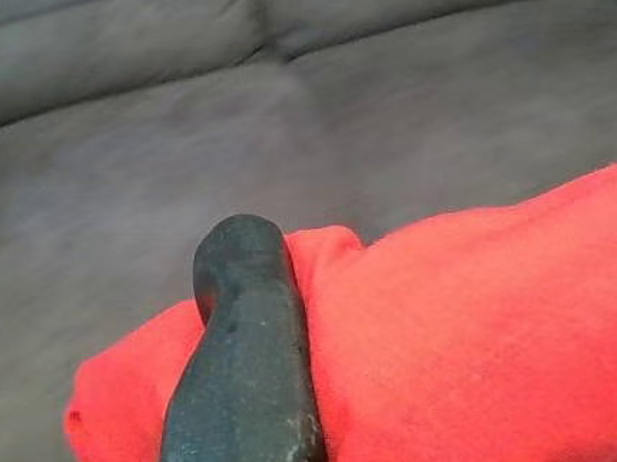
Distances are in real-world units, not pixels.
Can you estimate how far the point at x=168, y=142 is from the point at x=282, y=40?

0.279 m.

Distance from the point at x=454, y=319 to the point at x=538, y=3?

0.921 m.

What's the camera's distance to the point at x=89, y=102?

0.767 m.

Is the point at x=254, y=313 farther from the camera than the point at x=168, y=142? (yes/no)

No.

